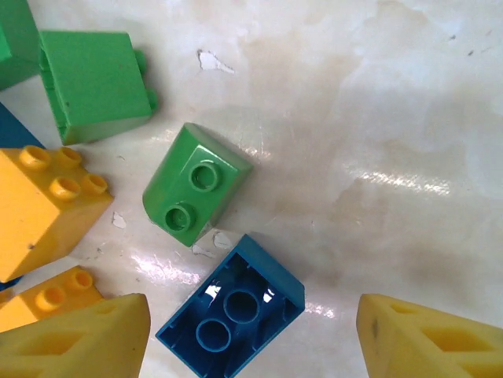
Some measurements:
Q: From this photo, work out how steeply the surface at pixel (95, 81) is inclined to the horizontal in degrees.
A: 46°.
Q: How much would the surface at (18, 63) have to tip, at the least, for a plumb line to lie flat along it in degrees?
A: 6°.
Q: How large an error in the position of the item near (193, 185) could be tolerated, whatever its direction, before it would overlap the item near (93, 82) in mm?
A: 14 millimeters.
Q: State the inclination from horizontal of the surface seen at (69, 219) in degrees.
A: 89°.
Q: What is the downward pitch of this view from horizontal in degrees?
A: 79°.
